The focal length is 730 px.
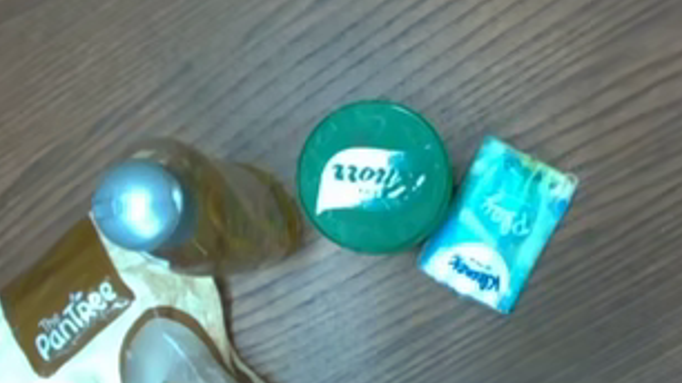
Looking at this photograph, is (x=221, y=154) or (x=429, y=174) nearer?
(x=429, y=174)

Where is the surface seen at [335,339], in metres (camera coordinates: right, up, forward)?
(-0.003, -0.080, 0.388)

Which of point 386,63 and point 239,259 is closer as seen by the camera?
point 239,259

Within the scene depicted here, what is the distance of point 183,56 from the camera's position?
40.8 cm

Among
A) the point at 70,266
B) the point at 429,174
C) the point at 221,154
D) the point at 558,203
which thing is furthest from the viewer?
the point at 221,154

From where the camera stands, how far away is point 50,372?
36.6cm

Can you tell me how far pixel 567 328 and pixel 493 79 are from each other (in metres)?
0.134

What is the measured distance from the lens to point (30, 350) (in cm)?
36.8

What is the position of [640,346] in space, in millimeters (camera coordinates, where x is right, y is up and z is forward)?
(151, -78, 369)

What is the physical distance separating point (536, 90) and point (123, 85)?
0.227 meters

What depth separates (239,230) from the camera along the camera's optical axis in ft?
0.958

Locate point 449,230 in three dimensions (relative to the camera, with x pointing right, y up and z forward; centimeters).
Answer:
(5.2, -1.9, 35.8)

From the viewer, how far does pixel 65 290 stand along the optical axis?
0.370 metres

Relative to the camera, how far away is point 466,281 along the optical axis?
35.7cm

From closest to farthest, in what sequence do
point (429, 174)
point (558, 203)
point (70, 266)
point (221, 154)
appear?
point (429, 174) → point (558, 203) → point (70, 266) → point (221, 154)

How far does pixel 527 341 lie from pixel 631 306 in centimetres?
5.5

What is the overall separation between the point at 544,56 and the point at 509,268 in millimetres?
114

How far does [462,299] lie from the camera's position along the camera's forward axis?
1.249 feet

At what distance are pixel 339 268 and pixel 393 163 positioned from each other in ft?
0.349

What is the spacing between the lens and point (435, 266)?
35.9 centimetres

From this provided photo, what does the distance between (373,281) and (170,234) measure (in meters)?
0.169

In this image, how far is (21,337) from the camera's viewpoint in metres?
0.370

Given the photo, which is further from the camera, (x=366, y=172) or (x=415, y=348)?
(x=415, y=348)
